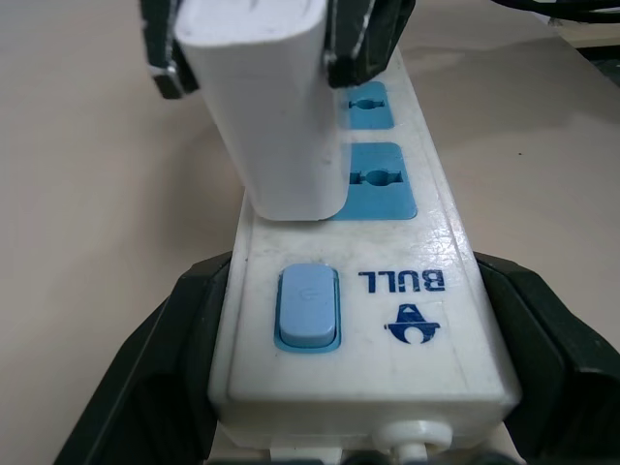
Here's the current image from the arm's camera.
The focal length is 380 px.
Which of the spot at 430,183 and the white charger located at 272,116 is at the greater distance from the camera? My answer is the spot at 430,183.
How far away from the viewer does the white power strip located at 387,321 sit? Maybe 7.6 centimetres.
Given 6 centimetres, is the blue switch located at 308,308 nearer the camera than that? No.
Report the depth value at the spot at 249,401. It's roughly 6.6 centimetres from the lens.
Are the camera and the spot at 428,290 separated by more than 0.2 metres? No.
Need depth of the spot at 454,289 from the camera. 8.0 centimetres or so.
